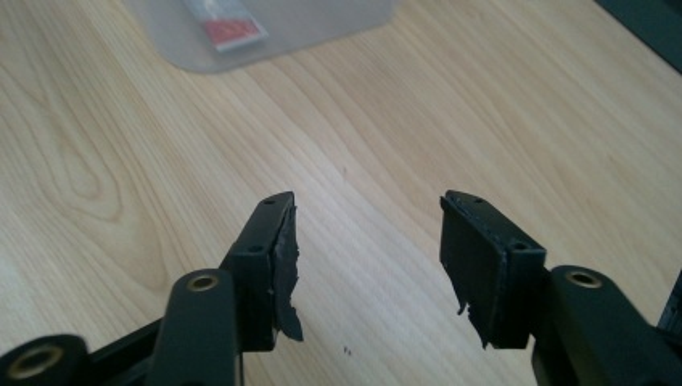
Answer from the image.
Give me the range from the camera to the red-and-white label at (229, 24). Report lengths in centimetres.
Approx. 21.1 centimetres.
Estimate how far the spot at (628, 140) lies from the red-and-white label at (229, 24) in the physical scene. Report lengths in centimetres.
Approx. 30.9 centimetres.
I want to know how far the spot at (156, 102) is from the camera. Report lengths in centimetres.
Approx. 17.6 centimetres.
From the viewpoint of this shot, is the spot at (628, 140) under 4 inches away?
No.
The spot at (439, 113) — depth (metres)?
Approx. 0.230 metres.
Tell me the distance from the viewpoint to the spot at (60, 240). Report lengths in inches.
Approx. 5.5 inches.
